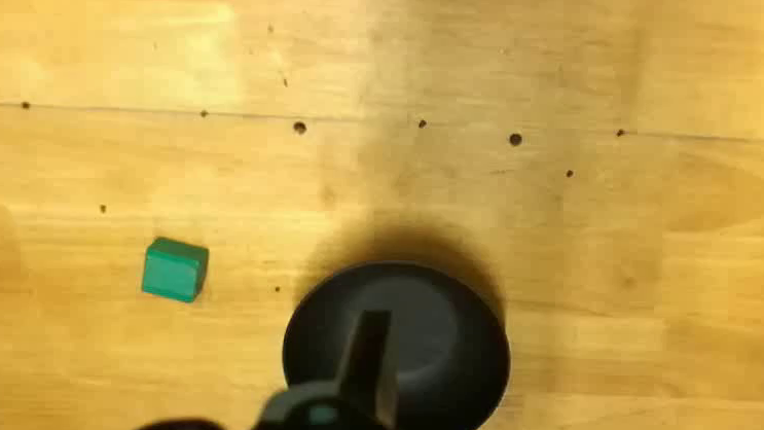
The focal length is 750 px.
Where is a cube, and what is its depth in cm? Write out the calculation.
Pixel: (174, 269)
Endpoints: (144, 264), (204, 276)
Size in pixels = sqrt((204 - 144)**2 + (276 - 264)**2) = 61 px
True size ~ 3.8 cm
Distance from the camera = focal length * true size / size in pixels = 750 * 3.8 / 61 = 46.7 cm
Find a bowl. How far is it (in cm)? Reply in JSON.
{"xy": [465, 363], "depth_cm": 50.9}
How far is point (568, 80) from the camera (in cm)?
44.1
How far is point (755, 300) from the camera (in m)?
0.506
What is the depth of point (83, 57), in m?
0.432
